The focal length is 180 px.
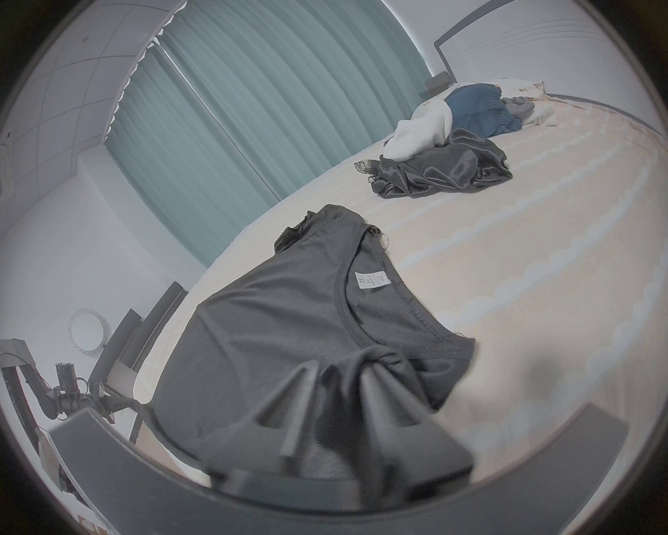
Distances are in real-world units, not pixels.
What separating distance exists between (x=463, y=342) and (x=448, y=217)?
14.6cm

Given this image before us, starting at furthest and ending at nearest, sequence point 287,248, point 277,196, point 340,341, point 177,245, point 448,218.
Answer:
point 177,245 → point 277,196 → point 287,248 → point 448,218 → point 340,341

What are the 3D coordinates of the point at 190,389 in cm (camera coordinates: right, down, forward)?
(-23.1, 19.7, 20.7)

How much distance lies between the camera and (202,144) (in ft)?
4.22

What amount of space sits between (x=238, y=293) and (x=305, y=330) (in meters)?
0.26

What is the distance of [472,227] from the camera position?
15.1 cm

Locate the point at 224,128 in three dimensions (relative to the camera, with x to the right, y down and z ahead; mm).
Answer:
(-992, -1260, 1223)

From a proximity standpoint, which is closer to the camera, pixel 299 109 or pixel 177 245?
pixel 299 109

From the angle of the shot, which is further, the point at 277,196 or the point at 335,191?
the point at 277,196

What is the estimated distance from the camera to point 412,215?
224 mm

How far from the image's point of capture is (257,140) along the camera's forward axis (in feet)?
4.33

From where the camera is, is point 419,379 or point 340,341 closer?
point 419,379

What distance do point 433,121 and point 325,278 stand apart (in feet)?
1.06

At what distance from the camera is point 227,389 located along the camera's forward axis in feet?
0.56

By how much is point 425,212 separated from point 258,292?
0.969 feet

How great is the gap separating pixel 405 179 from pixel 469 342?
25.2 cm

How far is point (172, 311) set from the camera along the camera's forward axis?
1624 mm

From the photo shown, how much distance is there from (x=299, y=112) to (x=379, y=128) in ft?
2.18

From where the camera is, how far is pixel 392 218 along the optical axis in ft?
0.82

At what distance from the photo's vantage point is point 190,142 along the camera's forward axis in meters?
1.25

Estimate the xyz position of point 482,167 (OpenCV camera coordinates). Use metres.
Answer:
(0.200, -0.135, 0.181)

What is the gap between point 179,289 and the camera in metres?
1.80

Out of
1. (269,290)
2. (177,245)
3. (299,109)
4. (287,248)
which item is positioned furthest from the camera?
(177,245)
